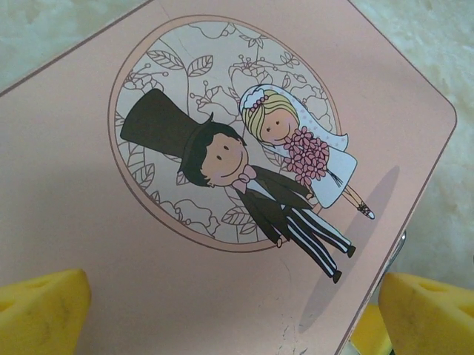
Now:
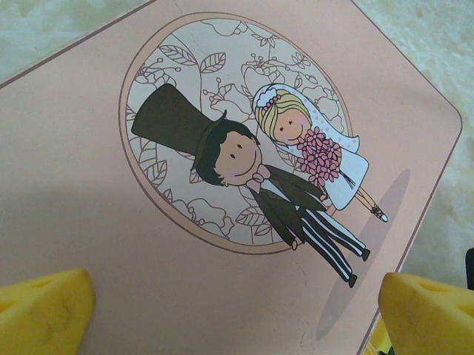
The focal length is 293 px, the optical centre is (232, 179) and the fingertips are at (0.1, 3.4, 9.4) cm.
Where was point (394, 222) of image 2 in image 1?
[381, 219]
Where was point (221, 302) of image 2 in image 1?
[207, 297]
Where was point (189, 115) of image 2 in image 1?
[176, 119]
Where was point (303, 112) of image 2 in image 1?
[290, 111]
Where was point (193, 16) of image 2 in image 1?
[181, 20]
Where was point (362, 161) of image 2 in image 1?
[350, 159]
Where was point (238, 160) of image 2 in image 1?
[225, 161]
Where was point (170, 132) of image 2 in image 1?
[158, 136]
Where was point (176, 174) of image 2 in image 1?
[163, 177]
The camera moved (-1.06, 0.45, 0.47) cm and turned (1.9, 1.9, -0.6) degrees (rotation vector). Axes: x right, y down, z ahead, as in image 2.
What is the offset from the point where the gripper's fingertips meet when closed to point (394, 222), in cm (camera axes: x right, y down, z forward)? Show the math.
In image 1: (381, 219)
Lens distortion: small
Without the rotation = (381, 219) rotated by (-1.9, -1.9, 0.6) degrees = (369, 230)
Parallax in x = 369 - 394 = -25 px
Pixels from centre = 369 - 232 = 137 px
Depth = (focal length * move right - pixels from centre * move ahead) / parallax = (293 * (-1.06) - 137 * 0.47) / (-25) = (-310.58 - 64.39) / (-25) = -374.97 / (-25) = 15.0 cm
Right of the camera = (x - centre x) * depth / focal length = (394 - 232) * 15.0 / 293 = 8.3 cm
Down from the camera = (y - centre y) * depth / focal length = (222 - 179) * 15.0 / 293 = 2.2 cm
From the fingertips = (right, down, depth) - fingertips = (8.3, 2.2, 15.0) - (0.1, 3.4, 9.4) = (8.2, -1.2, 5.6) cm
Between the fingers? no
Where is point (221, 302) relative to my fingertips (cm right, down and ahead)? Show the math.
In image 1: (207, 297)
Lens distortion: small
Without the rotation = (207, 297) rotated by (-1.9, -1.9, 0.6) degrees = (195, 309)
Parallax in x = 195 - 221 = -26 px
Pixels from centre = 195 - 232 = -37 px
Depth = (focal length * move right - pixels from centre * move ahead) / parallax = (293 * (-1.06) - (-37) * 0.47) / (-26) = (-310.58 - (-17.39)) / (-26) = -293.19 / (-26) = 11.3 cm
Right of the camera = (x - centre x) * depth / focal length = (221 - 232) * 11.3 / 293 = -0.4 cm
Down from the camera = (y - centre y) * depth / focal length = (302 - 179) * 11.3 / 293 = 4.7 cm
From the fingertips = (right, down, depth) - fingertips = (-0.4, 4.7, 11.3) - (0.1, 3.4, 9.4) = (-0.5, 1.3, 1.9) cm
Between the fingers? no
